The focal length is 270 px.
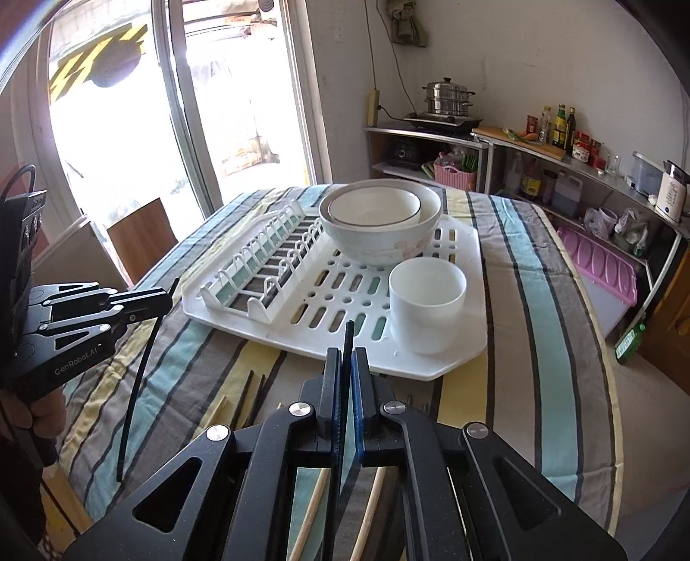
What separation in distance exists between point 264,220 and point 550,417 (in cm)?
53.4

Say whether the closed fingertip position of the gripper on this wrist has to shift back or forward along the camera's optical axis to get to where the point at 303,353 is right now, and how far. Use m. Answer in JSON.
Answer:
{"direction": "forward", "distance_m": 0.117}

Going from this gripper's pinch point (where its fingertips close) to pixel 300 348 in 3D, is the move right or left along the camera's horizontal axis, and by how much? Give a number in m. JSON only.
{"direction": "left", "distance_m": 0.042}

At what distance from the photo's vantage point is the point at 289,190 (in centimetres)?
60.2

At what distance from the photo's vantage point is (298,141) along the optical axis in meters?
1.350

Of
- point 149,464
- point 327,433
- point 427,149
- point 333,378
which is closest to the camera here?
point 327,433

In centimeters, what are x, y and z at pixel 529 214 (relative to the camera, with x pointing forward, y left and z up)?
(42.4, -37.7, 15.2)

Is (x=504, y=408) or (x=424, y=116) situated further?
(x=424, y=116)

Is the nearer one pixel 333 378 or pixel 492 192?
pixel 333 378

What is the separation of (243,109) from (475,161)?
2.034 meters

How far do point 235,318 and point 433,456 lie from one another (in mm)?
284

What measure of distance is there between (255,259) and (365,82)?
140.0 centimetres

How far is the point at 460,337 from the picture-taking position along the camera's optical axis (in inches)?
9.14

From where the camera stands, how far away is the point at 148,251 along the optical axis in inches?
36.39

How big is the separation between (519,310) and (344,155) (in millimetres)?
1381

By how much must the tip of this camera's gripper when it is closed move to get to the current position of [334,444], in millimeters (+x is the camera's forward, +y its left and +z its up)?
(-60, 4, -9)

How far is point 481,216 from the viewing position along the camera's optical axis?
1.396ft

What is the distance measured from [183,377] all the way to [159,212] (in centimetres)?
99.5

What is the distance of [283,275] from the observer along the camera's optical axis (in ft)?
1.138

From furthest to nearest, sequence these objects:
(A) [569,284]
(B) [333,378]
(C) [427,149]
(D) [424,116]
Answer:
(C) [427,149]
(D) [424,116]
(A) [569,284]
(B) [333,378]

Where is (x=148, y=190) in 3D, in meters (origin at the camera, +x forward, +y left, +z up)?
(0.910, 0.887, 0.454)

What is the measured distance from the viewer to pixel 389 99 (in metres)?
1.321

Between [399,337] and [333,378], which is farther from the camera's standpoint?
[399,337]

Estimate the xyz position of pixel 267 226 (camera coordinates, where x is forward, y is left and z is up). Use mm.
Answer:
(412, 123, 103)

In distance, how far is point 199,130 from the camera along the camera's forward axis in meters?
0.897

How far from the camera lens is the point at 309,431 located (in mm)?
74

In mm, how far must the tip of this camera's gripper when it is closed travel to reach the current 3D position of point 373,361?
109
